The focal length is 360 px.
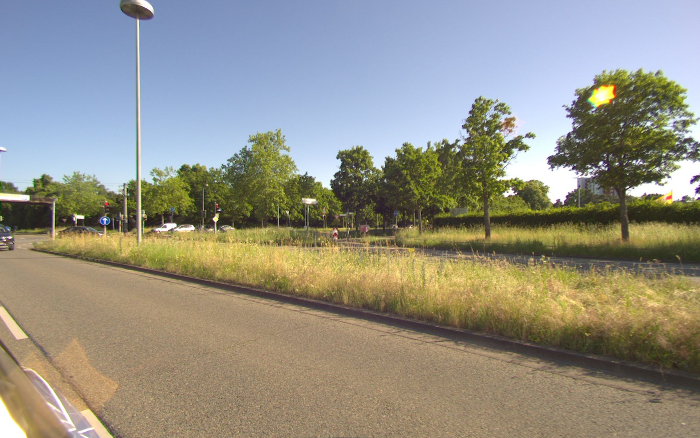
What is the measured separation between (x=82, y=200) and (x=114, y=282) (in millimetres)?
67404

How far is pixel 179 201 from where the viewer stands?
2650 inches

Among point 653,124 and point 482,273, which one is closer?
point 482,273

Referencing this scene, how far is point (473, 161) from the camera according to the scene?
29470 mm

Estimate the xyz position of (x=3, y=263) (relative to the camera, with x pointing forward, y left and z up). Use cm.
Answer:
(1467, 1376, -178)

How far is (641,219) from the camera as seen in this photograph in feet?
100

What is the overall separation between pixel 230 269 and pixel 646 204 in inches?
1409

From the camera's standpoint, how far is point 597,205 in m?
33.3

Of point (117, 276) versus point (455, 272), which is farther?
point (117, 276)

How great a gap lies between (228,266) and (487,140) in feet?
71.8

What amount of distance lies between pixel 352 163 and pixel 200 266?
4277cm

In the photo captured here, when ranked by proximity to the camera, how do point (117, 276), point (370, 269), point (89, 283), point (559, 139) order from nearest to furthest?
point (370, 269) → point (89, 283) → point (117, 276) → point (559, 139)

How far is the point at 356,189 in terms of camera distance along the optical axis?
48.2 meters

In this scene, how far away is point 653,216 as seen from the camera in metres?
30.0

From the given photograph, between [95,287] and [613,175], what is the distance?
1066 inches

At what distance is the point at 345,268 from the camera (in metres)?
8.62

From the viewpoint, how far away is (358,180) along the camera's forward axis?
4898 centimetres

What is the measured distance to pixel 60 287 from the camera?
28.2 ft

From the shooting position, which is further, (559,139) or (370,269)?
(559,139)

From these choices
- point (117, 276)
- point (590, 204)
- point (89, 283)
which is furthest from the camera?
point (590, 204)

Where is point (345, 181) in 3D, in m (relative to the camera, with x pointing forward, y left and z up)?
(47.59, -0.13, 4.53)

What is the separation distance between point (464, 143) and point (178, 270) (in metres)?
26.4

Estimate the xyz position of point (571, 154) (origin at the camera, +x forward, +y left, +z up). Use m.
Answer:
(20.83, -13.02, 3.53)
